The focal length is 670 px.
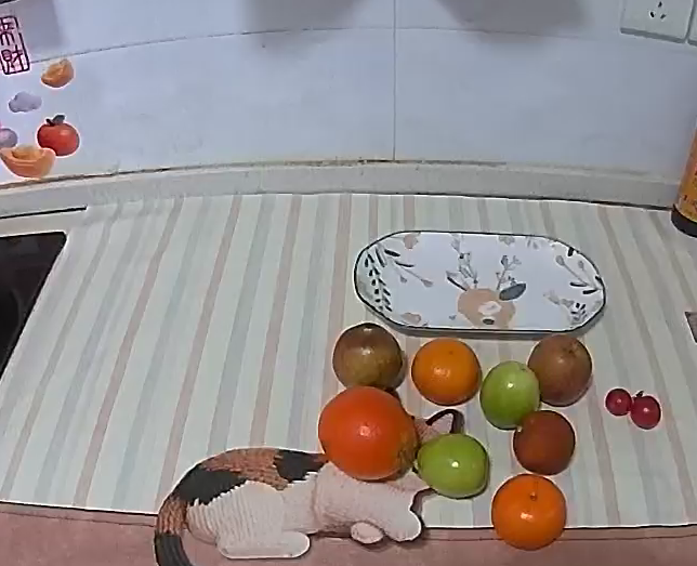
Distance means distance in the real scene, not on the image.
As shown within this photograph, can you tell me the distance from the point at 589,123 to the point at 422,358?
410mm

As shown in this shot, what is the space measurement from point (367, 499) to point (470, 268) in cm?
31.3

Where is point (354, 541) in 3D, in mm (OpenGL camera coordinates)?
(6, -213, -518)

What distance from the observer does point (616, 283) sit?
2.444 feet

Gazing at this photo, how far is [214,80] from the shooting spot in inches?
30.61

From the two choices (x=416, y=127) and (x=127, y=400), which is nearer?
(x=127, y=400)

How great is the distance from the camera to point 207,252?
2.613 ft

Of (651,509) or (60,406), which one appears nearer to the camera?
(651,509)

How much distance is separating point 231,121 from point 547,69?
394 millimetres

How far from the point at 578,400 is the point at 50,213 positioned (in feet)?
2.415

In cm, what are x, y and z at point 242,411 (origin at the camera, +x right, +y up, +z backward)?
(-10.1, -12.3, -62.1)

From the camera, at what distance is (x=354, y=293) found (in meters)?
0.737

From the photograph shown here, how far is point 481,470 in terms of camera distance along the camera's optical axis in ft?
1.737

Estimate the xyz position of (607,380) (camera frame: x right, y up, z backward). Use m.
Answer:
(0.266, -0.092, -0.637)

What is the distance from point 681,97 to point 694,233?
0.600ft

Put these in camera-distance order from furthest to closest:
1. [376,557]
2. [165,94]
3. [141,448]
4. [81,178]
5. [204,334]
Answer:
[81,178] → [165,94] → [204,334] → [141,448] → [376,557]

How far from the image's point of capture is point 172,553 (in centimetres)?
51.0

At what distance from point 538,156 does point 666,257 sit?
8.23 inches

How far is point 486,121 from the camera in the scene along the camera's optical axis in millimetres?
808

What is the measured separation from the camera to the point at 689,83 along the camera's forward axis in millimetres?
738

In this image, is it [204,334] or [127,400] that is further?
[204,334]

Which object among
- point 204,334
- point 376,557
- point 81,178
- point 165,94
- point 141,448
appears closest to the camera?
point 376,557

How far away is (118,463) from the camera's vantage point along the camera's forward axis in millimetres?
578
